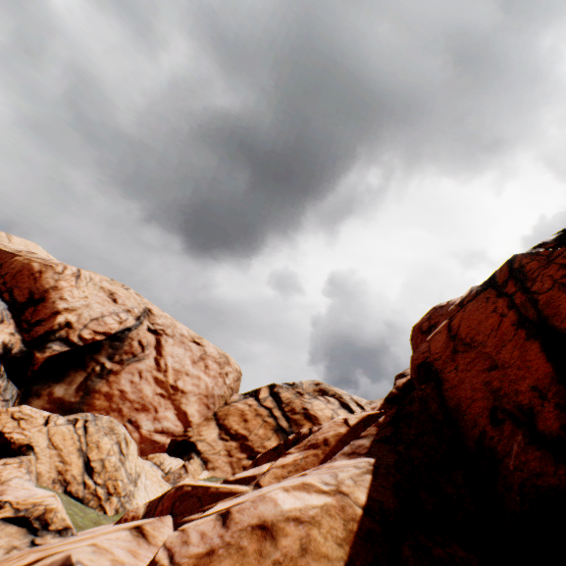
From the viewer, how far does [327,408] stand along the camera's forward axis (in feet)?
116

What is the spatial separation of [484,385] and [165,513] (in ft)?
42.3

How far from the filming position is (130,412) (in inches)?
1190

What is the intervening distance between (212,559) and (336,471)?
12.0ft

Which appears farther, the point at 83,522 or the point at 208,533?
the point at 83,522

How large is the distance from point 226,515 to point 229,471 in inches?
986

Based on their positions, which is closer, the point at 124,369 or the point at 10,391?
the point at 10,391

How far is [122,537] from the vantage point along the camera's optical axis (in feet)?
29.5

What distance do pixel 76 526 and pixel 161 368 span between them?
21.0 m

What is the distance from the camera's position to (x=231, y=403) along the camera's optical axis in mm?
36924

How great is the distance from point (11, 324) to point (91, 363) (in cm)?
748

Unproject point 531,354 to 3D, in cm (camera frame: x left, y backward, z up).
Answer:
(-769, -961, -225)

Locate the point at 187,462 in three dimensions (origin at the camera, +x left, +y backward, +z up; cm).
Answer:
(829, -2678, -1572)

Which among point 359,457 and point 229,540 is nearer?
point 229,540

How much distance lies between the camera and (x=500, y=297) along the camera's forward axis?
12104 mm

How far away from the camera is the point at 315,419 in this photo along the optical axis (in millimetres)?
33457

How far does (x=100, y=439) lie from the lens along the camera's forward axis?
18996 mm

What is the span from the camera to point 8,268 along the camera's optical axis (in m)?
28.5

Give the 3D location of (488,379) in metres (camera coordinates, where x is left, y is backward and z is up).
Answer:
(-7.00, -10.57, -3.32)

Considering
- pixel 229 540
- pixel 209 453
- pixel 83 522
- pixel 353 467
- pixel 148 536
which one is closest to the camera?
pixel 229 540

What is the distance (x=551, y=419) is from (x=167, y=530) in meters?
12.5

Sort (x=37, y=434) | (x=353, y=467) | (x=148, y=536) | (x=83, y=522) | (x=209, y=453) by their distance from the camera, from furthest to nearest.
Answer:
(x=209, y=453) → (x=37, y=434) → (x=83, y=522) → (x=148, y=536) → (x=353, y=467)

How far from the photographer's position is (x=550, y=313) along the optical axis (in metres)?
9.74
